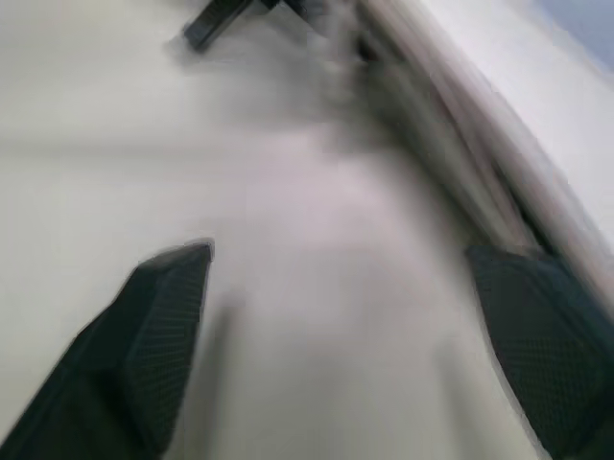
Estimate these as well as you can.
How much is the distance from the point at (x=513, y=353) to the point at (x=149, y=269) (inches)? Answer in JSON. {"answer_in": 3}
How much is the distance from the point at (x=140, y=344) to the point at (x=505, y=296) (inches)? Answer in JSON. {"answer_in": 3}
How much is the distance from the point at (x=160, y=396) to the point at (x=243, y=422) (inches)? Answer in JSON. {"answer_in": 2}
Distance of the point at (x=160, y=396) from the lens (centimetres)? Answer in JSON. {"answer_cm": 7}
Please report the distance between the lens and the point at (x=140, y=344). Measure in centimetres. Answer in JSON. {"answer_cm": 6}
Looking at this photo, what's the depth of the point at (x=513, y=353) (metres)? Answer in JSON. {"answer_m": 0.08}
